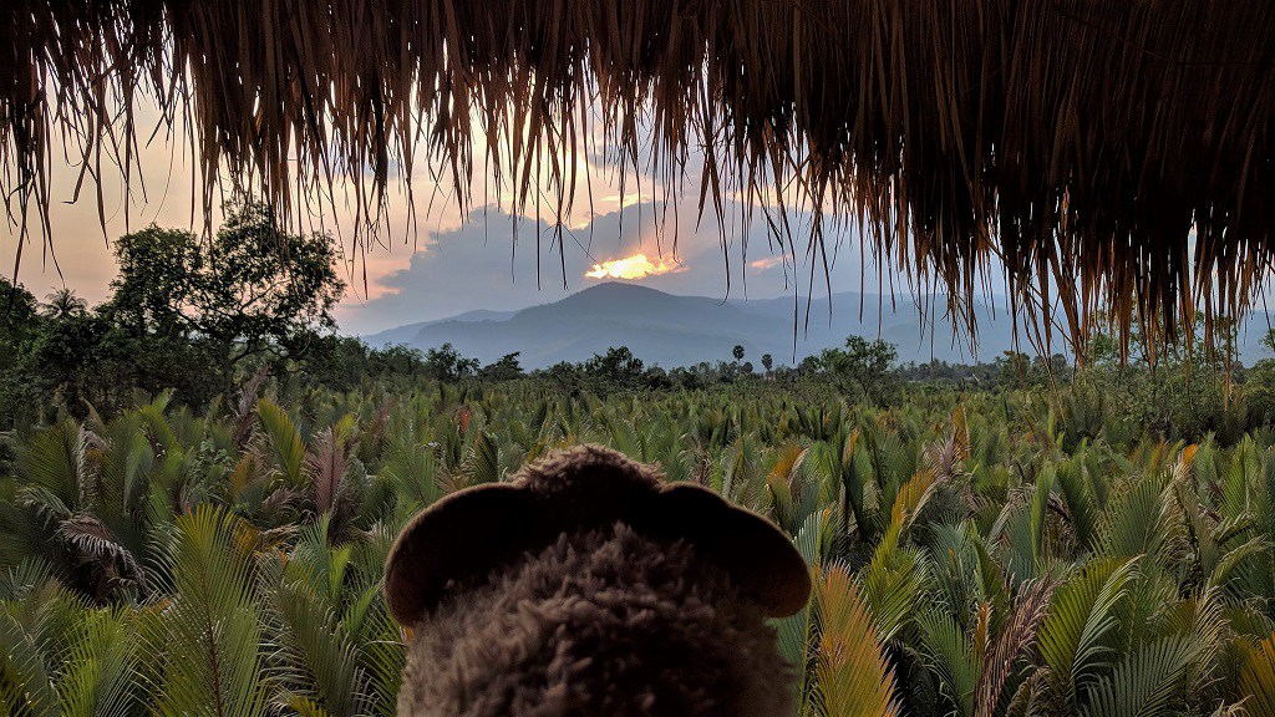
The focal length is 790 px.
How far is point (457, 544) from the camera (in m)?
0.27
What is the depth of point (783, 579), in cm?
28.0
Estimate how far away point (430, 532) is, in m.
0.27
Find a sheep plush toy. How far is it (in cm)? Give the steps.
Pixel: (592, 596)
Endpoints: (385, 593), (802, 604)
Size in pixels = √((802 - 385)² + (604 - 593)²) = 417 px
Physical size ≈ 13.1 cm
Depth = focal length · physical size / size in pixels = 790 · 13.1 / 417 = 24.8 cm
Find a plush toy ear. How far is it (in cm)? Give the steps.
Pixel: (736, 545)
Endpoints: (659, 491), (808, 598)
Size in pixels = √((808 - 659)² + (598 - 491)²) = 183 px
Physical size ≈ 6.4 cm
Depth = focal length · physical size / size in pixels = 790 · 6.4 / 183 = 27.6 cm
